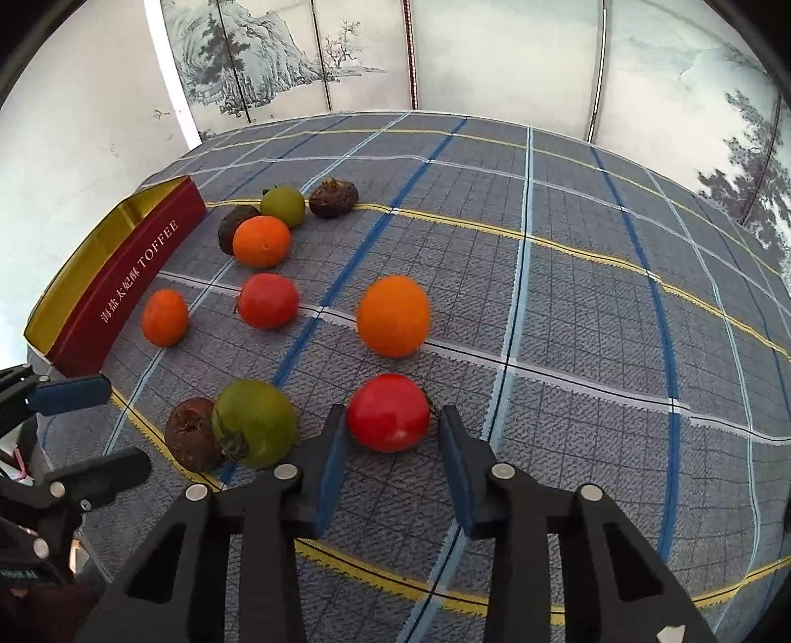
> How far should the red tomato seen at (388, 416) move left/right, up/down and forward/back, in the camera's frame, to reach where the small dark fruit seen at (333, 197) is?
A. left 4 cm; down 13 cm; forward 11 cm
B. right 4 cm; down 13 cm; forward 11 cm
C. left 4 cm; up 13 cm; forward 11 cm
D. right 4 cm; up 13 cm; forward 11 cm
C. left 4 cm; up 13 cm; forward 11 cm
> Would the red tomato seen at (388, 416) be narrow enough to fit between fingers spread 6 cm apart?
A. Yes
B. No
A. Yes
